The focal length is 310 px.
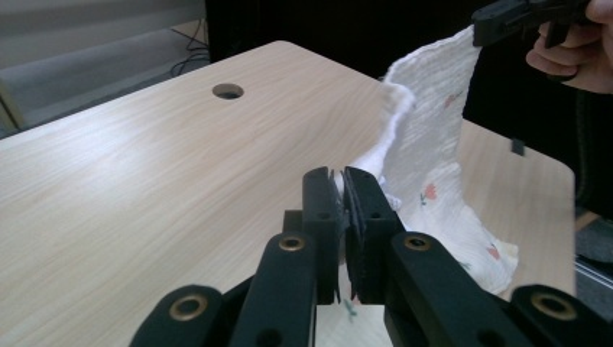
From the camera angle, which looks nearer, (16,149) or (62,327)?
(62,327)

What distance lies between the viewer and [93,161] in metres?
0.354

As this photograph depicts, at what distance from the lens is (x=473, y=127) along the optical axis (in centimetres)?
54.3

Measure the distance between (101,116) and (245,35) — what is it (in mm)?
1054

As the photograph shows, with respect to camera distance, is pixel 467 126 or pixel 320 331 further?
pixel 467 126

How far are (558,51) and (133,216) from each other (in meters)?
0.436

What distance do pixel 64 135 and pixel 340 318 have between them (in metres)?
0.381

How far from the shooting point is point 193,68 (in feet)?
5.814

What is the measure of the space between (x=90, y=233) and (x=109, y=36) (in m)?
1.448

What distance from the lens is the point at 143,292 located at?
0.261 m

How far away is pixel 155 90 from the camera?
0.473 meters

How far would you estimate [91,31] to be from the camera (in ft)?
4.317

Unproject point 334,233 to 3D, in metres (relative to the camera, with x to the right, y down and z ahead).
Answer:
(0.007, 0.015, 0.077)

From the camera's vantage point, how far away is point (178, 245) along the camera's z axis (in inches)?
11.67

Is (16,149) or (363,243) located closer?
(363,243)

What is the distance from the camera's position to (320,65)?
2.044ft

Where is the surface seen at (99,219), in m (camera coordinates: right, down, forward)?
(-0.202, 0.044, 0.303)

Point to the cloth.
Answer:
[434,109]
